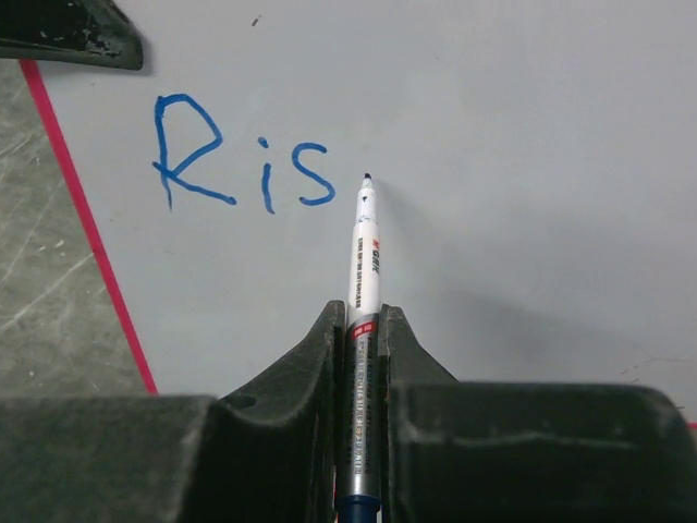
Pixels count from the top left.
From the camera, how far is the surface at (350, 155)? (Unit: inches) Looks like 8.1 in.
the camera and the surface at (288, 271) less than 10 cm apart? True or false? false
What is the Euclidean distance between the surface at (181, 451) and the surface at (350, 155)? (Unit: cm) About 18.1 cm.
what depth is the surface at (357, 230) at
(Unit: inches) 6.5 in or so.
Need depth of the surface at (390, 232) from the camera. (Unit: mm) Around 229 mm.
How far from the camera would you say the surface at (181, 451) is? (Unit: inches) Depth: 1.4 in.
